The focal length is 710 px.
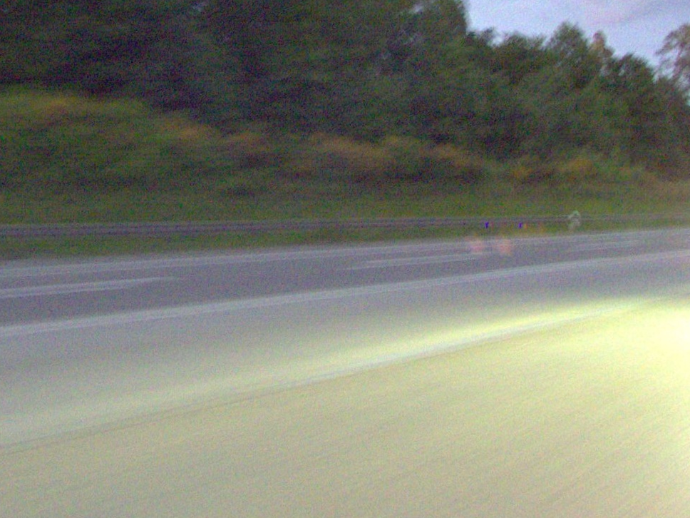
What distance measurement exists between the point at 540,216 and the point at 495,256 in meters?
21.0

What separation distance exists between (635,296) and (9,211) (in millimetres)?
17981

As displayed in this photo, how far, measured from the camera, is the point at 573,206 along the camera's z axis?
52275 mm

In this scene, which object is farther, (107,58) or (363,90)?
(363,90)

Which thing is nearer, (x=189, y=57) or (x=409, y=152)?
(x=189, y=57)

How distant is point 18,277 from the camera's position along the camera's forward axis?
13715mm

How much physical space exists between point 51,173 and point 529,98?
2005 inches

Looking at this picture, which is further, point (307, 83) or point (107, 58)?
point (307, 83)

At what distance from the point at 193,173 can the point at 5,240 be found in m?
10.7

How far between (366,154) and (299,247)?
14.6 metres

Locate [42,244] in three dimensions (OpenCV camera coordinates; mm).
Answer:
(-8687, -361, 19406)

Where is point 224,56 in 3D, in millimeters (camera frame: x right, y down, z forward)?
(-7273, -11804, 41734)

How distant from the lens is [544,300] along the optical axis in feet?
38.2

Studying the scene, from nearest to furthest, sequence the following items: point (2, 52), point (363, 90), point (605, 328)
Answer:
1. point (605, 328)
2. point (2, 52)
3. point (363, 90)

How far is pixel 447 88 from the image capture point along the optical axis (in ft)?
186

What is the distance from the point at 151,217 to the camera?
2508 cm

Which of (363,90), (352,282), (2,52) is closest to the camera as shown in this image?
(352,282)

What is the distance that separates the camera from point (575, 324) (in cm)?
937

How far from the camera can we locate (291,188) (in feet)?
108

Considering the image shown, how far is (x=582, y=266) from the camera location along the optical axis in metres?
17.9

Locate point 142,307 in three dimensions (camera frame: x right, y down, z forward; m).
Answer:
(-2.88, 0.67, 9.84)

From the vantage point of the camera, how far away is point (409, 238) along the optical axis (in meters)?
30.0

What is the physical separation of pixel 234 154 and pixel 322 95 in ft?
80.2
